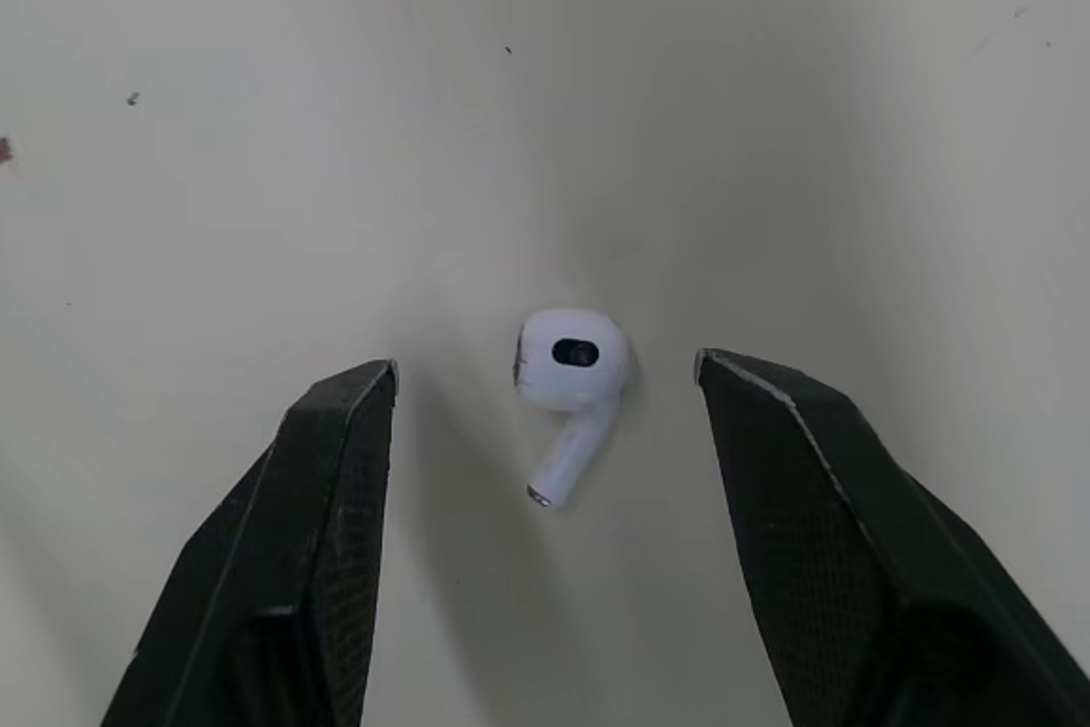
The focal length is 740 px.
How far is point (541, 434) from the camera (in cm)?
10.9
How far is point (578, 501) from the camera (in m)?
0.110
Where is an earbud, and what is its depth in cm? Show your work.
Location: (573, 351)
Edges: (571, 309), (571, 492)
Size in pixels = 492 - 309 = 183 px
True size ≈ 2.7 cm
Depth = focal length * true size / size in pixels = 740 * 2.7 / 183 = 10.9 cm
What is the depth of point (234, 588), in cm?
6.1
